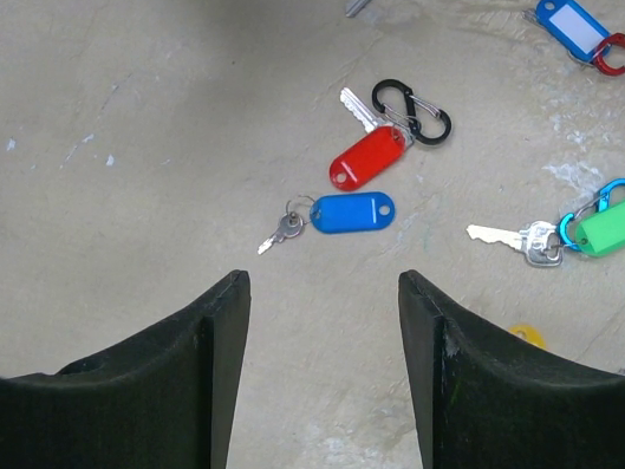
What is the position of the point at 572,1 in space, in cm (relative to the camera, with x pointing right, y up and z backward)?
(14.9, 13.4, -25.8)

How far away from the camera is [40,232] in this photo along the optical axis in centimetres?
29.8

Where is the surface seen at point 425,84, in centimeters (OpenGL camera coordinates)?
(6.7, 8.9, -27.1)

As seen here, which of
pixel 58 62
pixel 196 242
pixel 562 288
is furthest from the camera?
pixel 58 62

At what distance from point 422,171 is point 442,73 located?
0.060m

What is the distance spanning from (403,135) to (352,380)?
0.472 feet

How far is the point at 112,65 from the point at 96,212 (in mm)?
96

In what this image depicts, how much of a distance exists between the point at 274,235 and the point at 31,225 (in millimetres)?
160

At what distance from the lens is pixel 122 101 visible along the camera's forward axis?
0.298 meters

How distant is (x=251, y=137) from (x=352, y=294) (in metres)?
0.113

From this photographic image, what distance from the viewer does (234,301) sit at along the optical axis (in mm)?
123

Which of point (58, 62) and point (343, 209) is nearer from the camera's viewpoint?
point (343, 209)

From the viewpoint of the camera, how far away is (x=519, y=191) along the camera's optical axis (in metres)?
0.258

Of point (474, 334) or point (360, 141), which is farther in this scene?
point (360, 141)

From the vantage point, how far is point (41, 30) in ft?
1.021

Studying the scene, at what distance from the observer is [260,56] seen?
0.943 feet

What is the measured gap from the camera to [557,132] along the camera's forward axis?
0.258 meters

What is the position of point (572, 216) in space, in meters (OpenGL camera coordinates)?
(0.142, 0.010, -0.248)

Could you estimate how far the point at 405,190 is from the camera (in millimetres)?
267

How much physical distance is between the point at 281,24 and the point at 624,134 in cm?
21.1

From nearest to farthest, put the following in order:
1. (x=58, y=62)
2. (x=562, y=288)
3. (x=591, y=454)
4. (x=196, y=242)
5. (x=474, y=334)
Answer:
(x=591, y=454), (x=474, y=334), (x=562, y=288), (x=196, y=242), (x=58, y=62)

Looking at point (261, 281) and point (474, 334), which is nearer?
point (474, 334)

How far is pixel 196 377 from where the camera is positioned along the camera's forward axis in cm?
9.0
